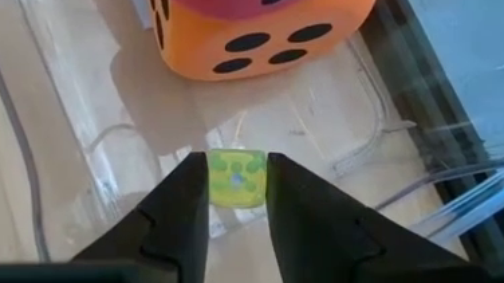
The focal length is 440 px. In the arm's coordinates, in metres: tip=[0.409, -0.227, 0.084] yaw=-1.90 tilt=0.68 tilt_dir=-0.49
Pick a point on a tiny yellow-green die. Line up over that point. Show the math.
Tiny yellow-green die: at (235, 179)
Spot straight below the gripper: (243, 172)
Offset right in the picture ≈ -0.002 m
Offset up in the picture ≈ -0.002 m
Picture right, in the arm's axes = (cos(yaw), sin(yaw)) = (cos(-1.90), sin(-1.90)) = (-0.323, -0.946)
Picture up, in the arm's axes = (-sin(yaw), cos(yaw)) = (0.946, -0.323)
Move = offset right · picture right + offset up · picture up = -0.002 · (-0.323, -0.946) + (-0.002) · (0.946, -0.323) = (-0.001, 0.003) m
Target = tip + move = (0.409, -0.227) + (-0.001, 0.003) = (0.408, -0.224) m
Length of the move = √((-0.001)² + 0.003²) = 0.003 m
Lined up to begin with (within 0.02 m)? 0.003 < 0.02, so yes
